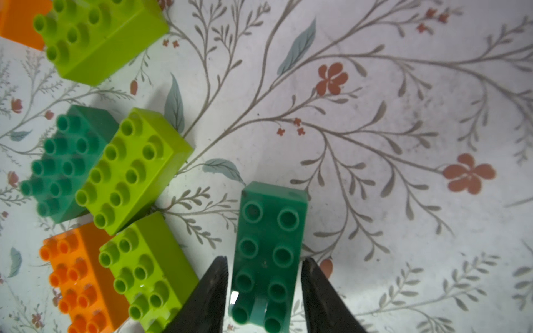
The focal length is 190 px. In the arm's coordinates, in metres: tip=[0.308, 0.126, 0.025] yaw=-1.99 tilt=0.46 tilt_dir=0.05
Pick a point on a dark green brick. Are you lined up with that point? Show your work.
Dark green brick: at (269, 250)
Where the gripper would land: (265, 269)
Error right in the image ≈ 0.004 m
Error up in the image ≈ 0.014 m
Image right, in the arm's axes = (cos(yaw), sin(yaw)) = (cos(-1.99), sin(-1.99)) = (-0.407, -0.913)
Image up, in the arm's axes = (-sin(yaw), cos(yaw)) = (0.913, -0.407)
Move = error right × image right + error up × image up = 0.004 × (-0.407, -0.913) + 0.014 × (0.913, -0.407) = (0.011, -0.009) m
New position = tip + move = (0.308, 0.126) + (0.011, -0.009) = (0.319, 0.117) m
Distance to move = √(0.011² + (-0.009)²) = 0.014 m
Lined up (within 0.02 m)? 0.014 < 0.02, so yes
